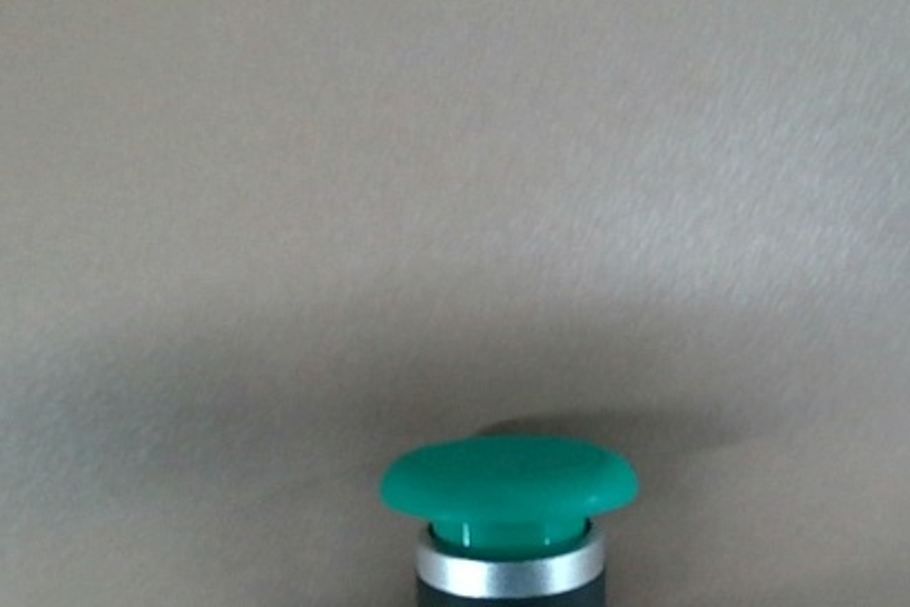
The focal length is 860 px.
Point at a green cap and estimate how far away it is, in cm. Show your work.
Position in the image: (497, 496)
Opposite edges: (383, 498), (632, 498)
Apparent size = 632 − 383 = 249 px
Physical size ≈ 3.8 cm
Distance = focal length × physical size ÷ apparent size = 860 × 3.8 ÷ 249 = 13.1 cm
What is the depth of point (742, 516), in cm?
15.1
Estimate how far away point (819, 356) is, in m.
0.15
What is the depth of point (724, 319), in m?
0.15
